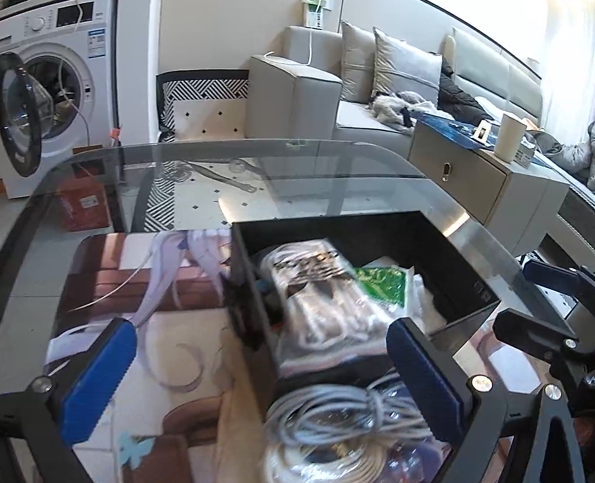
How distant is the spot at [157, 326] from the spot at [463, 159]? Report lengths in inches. 35 inches.
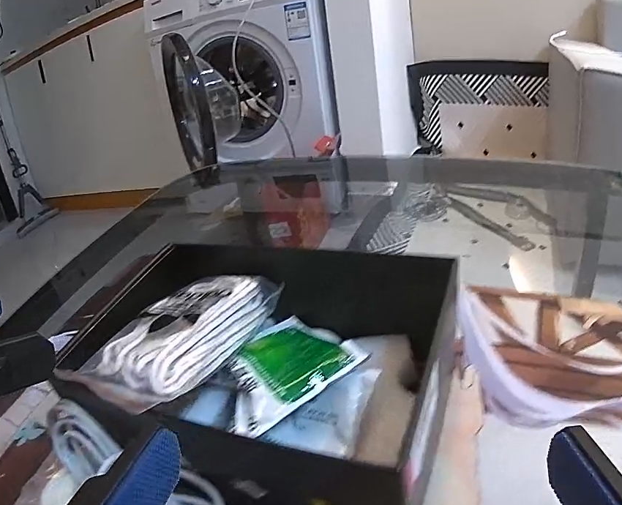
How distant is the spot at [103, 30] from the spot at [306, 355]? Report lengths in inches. 71 inches.
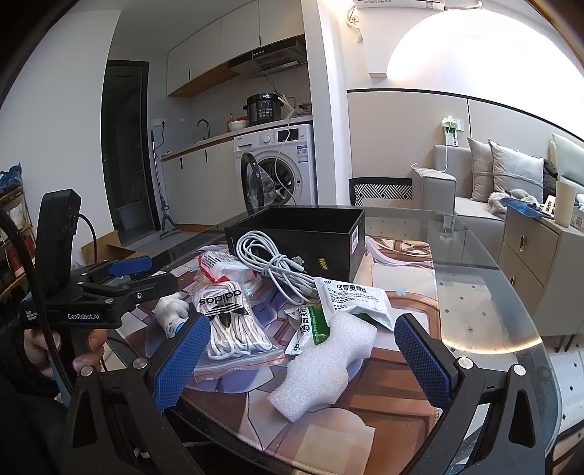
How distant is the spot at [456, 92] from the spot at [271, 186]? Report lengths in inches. 67 inches.
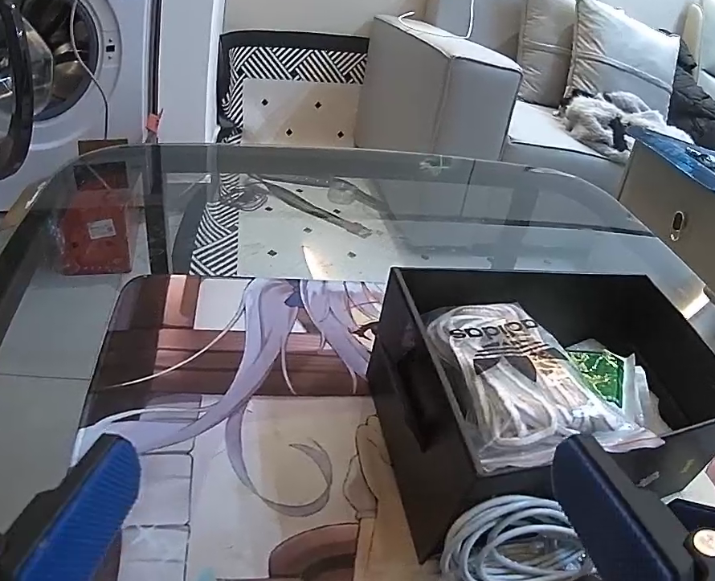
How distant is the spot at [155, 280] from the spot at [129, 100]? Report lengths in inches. 38 inches.
